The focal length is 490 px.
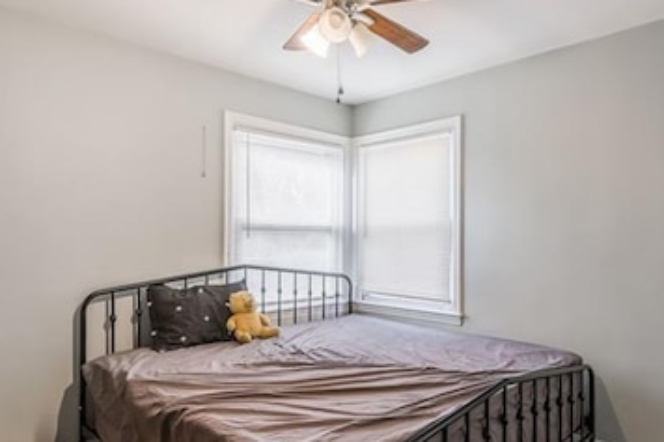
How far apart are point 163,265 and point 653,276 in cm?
300

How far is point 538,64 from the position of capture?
10.1 ft

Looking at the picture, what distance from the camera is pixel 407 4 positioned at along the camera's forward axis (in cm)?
257

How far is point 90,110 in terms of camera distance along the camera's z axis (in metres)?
3.15

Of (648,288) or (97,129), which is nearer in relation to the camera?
(648,288)

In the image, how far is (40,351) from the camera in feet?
9.73

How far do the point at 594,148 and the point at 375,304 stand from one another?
85.5 inches

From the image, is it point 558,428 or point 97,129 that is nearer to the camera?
point 558,428

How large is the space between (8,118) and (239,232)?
147 cm

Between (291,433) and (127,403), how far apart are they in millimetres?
1011

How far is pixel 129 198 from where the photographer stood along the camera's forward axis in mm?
3269

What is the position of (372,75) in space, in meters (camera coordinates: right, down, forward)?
(0.32, -1.08, 3.66)

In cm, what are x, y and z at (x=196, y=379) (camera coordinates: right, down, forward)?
(-61, 74, 239)

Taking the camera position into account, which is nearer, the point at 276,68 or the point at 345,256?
the point at 276,68

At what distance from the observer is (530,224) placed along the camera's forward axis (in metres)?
3.06

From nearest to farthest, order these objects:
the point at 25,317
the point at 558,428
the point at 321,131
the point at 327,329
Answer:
the point at 558,428 → the point at 25,317 → the point at 327,329 → the point at 321,131

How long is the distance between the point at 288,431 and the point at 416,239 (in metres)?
2.33

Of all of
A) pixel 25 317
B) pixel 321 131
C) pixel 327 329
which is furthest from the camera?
pixel 321 131

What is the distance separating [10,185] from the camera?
289cm

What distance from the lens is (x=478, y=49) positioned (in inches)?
121

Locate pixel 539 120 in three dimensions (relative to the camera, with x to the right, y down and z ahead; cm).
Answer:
(137, -66, 304)

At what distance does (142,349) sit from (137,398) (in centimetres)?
77

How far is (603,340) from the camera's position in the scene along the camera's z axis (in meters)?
2.67
